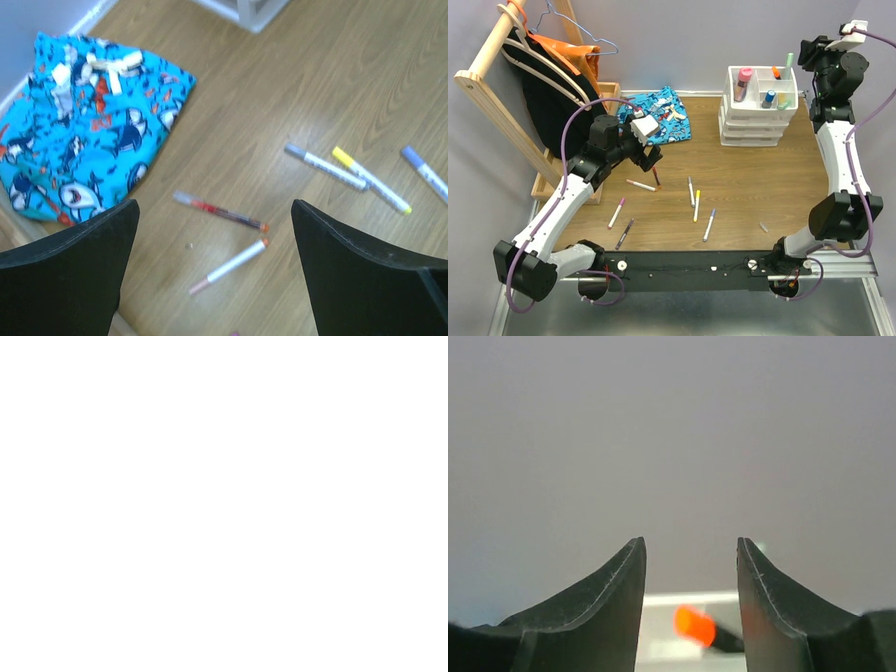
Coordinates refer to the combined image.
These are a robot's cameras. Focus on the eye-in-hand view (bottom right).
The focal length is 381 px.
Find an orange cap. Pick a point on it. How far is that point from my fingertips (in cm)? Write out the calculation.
Where the fingertips would meet: at (690, 547), depth ≈ 14.9 cm
Orange cap: at (695, 626), depth ≈ 30.9 cm
Forward = object depth - fingertip depth = 30.9 - 14.9 = 16.0 cm
Right of the fingertips ≈ -0.3 cm
Down from the fingertips ≈ 8.5 cm
Total distance = sqrt(forward^2 + right^2 + down^2) = sqrt(16.0^2 + (-0.3)^2 + 8.5^2) = 18.1 cm
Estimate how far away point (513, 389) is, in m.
0.408
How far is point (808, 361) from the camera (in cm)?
38.0
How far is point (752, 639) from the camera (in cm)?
9.8
